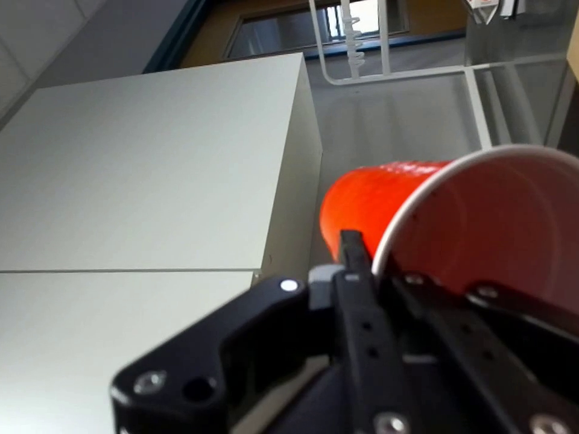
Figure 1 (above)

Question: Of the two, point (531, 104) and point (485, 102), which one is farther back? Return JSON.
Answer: {"result": "point (485, 102)"}

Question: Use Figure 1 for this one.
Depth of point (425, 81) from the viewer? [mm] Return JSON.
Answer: {"result_mm": 1186}

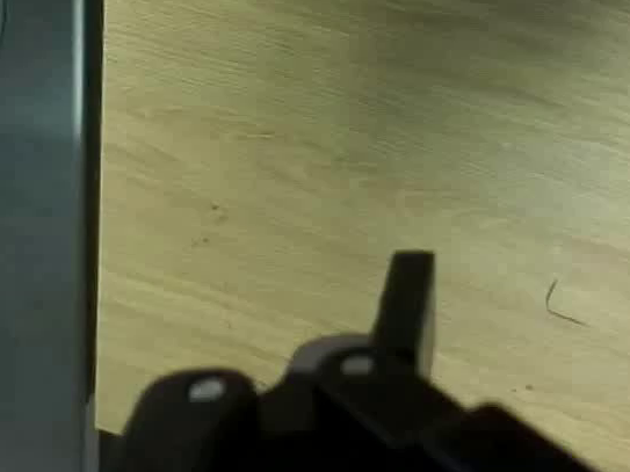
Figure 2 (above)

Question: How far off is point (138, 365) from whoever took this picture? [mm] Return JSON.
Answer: {"result_mm": 637}

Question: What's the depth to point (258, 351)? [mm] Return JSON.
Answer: {"result_mm": 597}

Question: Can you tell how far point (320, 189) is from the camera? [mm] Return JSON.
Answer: {"result_mm": 507}

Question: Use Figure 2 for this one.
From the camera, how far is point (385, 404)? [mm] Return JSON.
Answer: {"result_mm": 113}

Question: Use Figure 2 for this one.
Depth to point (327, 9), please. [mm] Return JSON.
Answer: {"result_mm": 440}

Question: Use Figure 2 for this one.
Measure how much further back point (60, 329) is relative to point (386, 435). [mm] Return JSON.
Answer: {"result_mm": 548}

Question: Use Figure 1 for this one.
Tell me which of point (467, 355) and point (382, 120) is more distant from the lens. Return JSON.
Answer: {"result": "point (382, 120)"}

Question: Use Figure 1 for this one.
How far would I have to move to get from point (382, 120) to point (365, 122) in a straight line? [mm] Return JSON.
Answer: {"result_mm": 44}

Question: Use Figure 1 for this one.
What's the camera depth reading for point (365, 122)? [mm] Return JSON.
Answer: {"result_mm": 1148}

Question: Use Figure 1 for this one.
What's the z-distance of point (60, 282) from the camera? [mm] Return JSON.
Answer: {"result_mm": 676}

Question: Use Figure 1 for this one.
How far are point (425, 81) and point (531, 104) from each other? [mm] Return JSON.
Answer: {"result_mm": 333}

